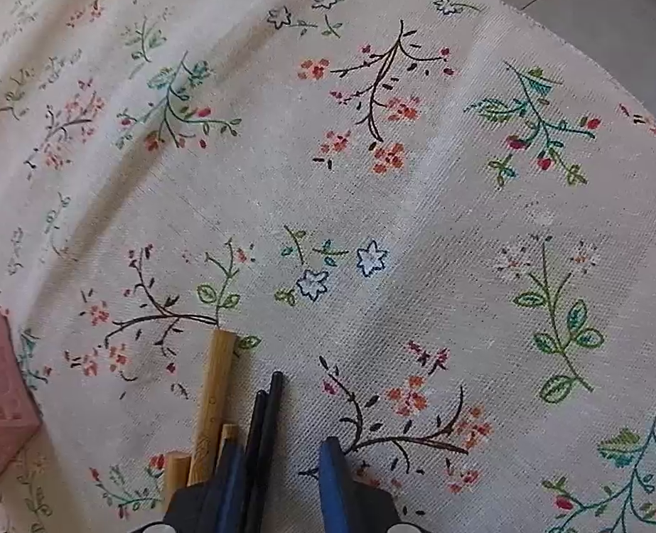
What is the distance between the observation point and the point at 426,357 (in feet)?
0.380

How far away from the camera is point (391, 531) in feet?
0.239

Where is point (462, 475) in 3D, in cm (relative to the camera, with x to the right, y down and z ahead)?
(3.8, 5.5, 10.6)

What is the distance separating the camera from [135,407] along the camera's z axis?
0.445ft

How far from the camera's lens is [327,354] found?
12.3 cm

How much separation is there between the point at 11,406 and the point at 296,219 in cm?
13.9

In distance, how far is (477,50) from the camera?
0.420 feet

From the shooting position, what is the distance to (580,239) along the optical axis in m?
0.109

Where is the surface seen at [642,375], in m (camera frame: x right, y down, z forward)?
(0.089, 0.025, 0.097)

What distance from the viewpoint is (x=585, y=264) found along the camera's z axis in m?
0.108

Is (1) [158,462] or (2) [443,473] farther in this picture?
(1) [158,462]

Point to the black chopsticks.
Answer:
[255,480]

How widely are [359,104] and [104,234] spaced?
106 mm

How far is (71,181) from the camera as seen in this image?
0.548 ft

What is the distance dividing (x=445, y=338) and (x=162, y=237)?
0.326 feet

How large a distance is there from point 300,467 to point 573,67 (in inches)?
6.16

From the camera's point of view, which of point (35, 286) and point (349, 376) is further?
point (35, 286)

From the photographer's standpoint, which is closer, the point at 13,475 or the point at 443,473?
the point at 443,473
